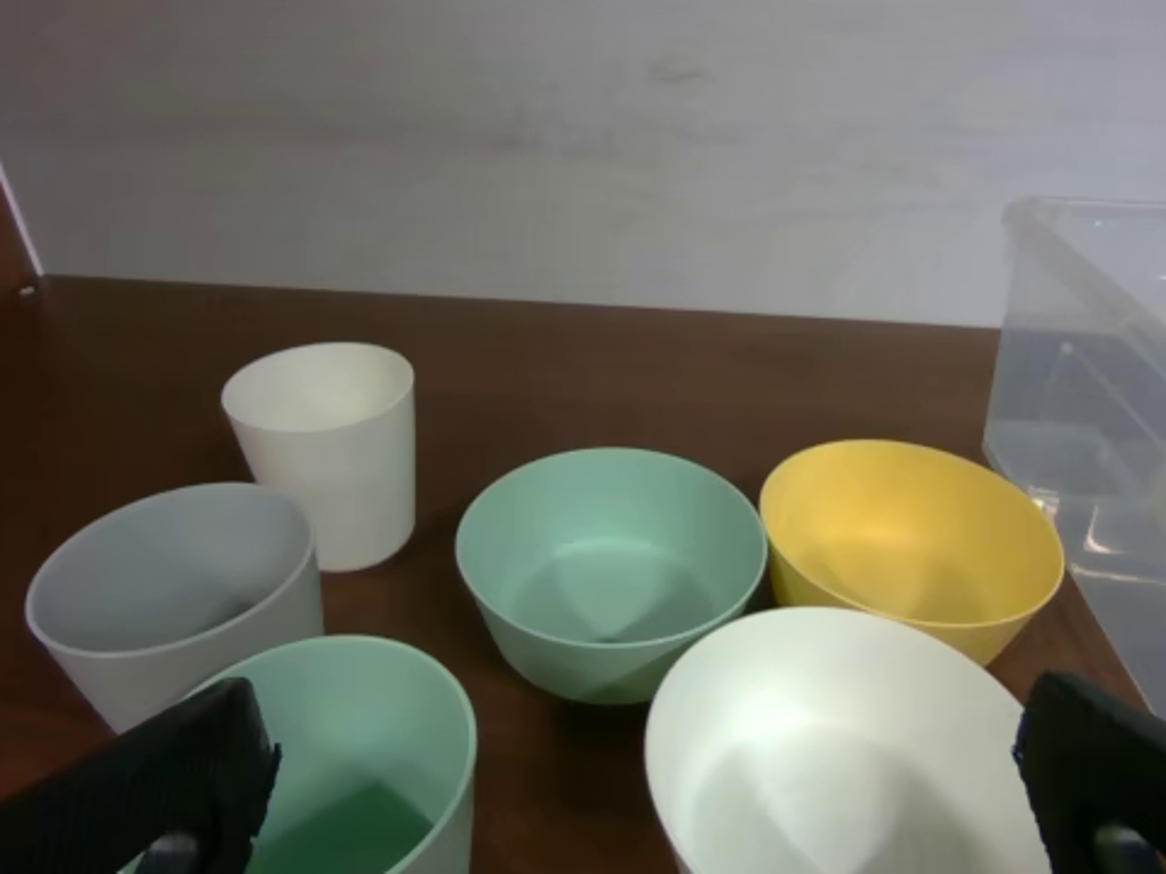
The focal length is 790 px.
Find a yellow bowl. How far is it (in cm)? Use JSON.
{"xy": [912, 537], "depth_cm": 37.3}
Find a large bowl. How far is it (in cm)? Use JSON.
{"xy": [610, 537], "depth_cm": 37.2}
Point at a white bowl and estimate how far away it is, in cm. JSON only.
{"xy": [831, 731], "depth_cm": 27.8}
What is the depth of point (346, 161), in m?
0.581
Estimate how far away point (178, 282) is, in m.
0.644
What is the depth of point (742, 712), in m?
0.273
